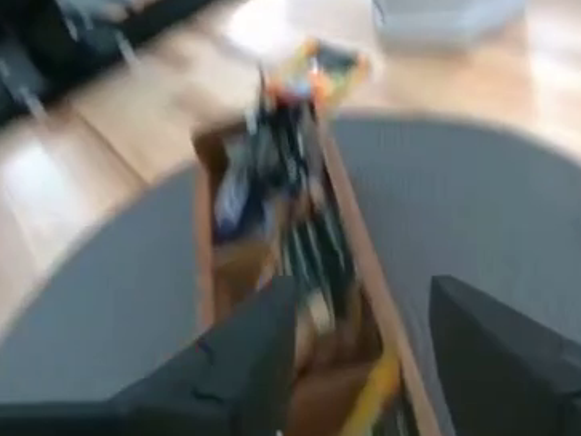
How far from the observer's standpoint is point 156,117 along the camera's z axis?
0.455 meters

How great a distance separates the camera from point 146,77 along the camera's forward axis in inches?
20.24

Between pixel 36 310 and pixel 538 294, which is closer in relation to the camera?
pixel 538 294

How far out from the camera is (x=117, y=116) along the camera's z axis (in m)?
0.479

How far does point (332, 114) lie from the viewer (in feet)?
1.231

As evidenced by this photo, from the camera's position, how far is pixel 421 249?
0.880ft

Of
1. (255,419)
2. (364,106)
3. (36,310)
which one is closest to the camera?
(255,419)

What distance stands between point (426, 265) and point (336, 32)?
0.279 meters

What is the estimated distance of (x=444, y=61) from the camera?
0.380 m

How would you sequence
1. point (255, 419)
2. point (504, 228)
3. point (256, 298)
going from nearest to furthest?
1. point (255, 419)
2. point (256, 298)
3. point (504, 228)

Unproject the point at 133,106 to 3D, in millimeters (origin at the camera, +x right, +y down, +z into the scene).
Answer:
(-143, -102, 482)

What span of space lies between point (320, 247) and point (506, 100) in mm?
209

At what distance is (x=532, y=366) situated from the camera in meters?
0.066

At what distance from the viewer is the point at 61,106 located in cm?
52.9

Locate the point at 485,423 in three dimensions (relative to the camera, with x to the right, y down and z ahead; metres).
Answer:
(0.031, 0.032, 0.080)

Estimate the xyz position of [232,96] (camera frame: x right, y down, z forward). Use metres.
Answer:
(-0.048, -0.102, 0.439)

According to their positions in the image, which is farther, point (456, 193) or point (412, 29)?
point (412, 29)

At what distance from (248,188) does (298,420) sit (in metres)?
0.105

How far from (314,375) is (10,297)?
250 millimetres

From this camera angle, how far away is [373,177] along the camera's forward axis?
0.316 meters

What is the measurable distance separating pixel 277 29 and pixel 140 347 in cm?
33.9

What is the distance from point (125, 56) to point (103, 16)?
77 millimetres

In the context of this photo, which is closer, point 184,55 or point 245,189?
point 245,189
